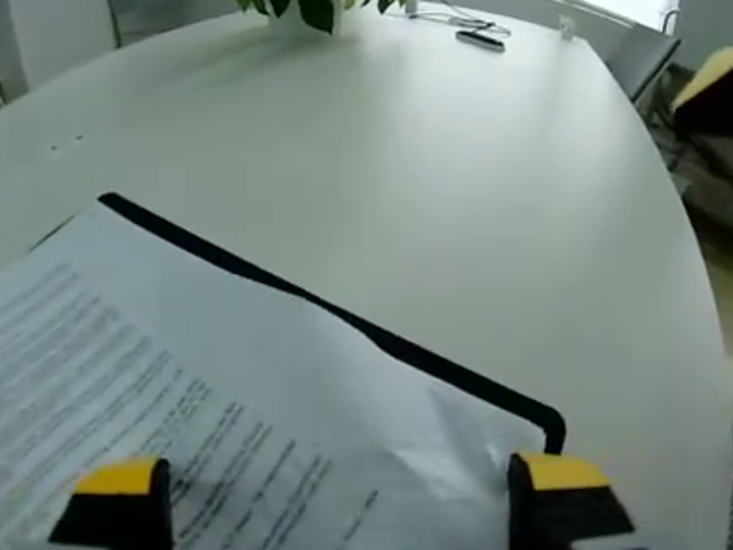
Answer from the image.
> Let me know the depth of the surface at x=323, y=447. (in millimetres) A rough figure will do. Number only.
120
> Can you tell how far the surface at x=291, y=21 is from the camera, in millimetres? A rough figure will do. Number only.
547
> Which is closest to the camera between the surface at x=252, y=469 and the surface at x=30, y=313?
surface at x=252, y=469
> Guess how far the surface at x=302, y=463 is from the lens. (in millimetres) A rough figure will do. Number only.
116
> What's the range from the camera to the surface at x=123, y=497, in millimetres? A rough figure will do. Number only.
69
